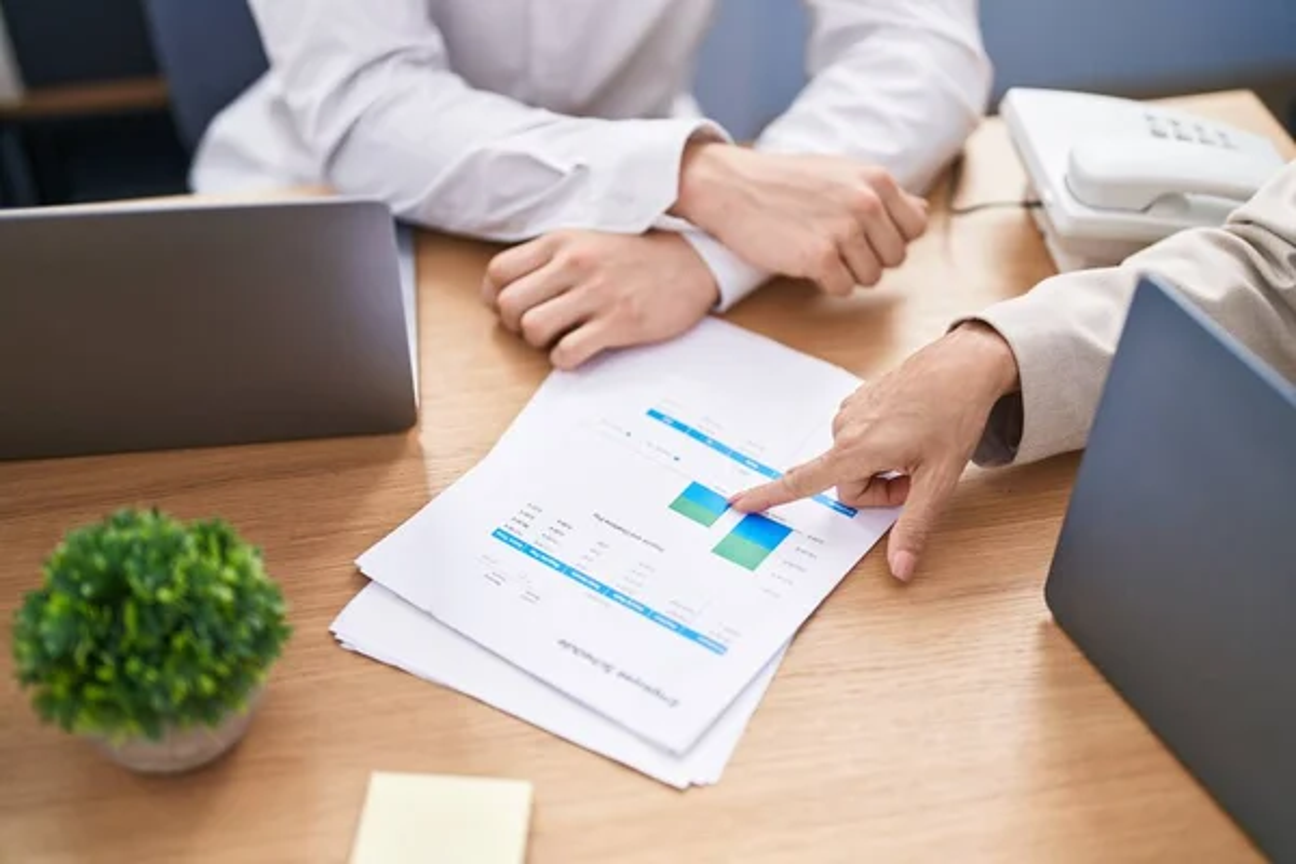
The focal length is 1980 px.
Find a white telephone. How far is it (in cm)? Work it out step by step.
Pixel: (1128, 171)
Endpoints: (1022, 160), (1275, 173)
Size in pixels = √((1275 − 1022)² + (173 − 160)²) = 253 px
True size ≈ 17.3 cm
Distance from the camera = focal length × true size / size in pixels = 1980 × 17.3 / 253 = 135.4 cm
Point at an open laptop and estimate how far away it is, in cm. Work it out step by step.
Pixel: (1193, 558)
Endpoints: (1150, 281), (1271, 856)
Size in pixels = √((1271 − 1150)² + (856 − 281)²) = 588 px
True size ≈ 29.4 cm
Distance from the camera = focal length × true size / size in pixels = 1980 × 29.4 / 588 = 99.0 cm
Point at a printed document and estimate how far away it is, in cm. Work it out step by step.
Pixel: (642, 534)
Endpoints: (456, 629), (854, 387)
Size in pixels = √((854 − 456)² + (629 − 387)²) = 466 px
True size ≈ 27.1 cm
Distance from the camera = focal length × true size / size in pixels = 1980 × 27.1 / 466 = 115.1 cm
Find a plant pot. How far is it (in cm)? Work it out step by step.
Pixel: (182, 746)
Endpoints: (111, 759), (249, 724)
Size in pixels = √((249 − 111)² + (759 − 724)²) = 142 px
True size ≈ 7.3 cm
Distance from the camera = focal length × true size / size in pixels = 1980 × 7.3 / 142 = 101.8 cm
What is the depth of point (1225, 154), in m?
1.366
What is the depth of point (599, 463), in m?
1.200
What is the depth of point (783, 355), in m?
1.299
